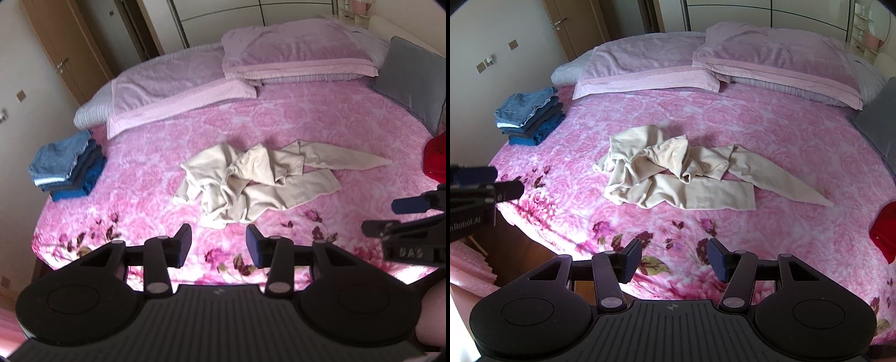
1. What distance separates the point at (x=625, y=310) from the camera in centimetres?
5.5
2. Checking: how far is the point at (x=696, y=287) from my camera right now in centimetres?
41.2
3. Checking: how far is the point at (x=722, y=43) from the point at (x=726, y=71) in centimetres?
17.6
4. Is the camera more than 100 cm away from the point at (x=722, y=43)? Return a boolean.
False
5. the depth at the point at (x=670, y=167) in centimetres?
54.6
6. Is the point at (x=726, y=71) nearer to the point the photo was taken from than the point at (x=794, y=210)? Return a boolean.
False
